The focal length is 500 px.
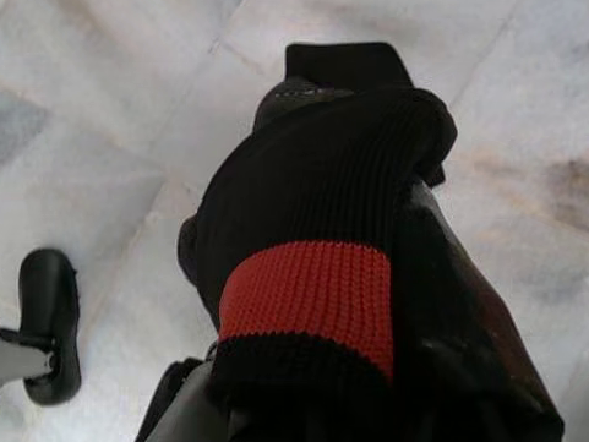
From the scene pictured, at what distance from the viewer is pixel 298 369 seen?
8.8 centimetres

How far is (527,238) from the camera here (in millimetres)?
699

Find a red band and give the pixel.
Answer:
[314, 273]

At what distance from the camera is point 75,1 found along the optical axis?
653mm

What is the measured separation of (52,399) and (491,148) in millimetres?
663

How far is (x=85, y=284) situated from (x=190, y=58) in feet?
1.089

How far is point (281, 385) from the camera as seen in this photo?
87mm

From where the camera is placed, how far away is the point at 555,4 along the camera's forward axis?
0.707 m

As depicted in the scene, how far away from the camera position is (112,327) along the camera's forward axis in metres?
0.647

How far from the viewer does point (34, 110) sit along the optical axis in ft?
2.117

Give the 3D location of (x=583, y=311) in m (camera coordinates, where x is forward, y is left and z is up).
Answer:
(0.703, -0.396, -0.124)

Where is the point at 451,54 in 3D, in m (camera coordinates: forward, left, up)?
(0.694, -0.219, 0.233)

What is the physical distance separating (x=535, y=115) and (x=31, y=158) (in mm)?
693

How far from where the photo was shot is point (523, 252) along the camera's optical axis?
69.9cm

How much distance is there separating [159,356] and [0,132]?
1.194 ft
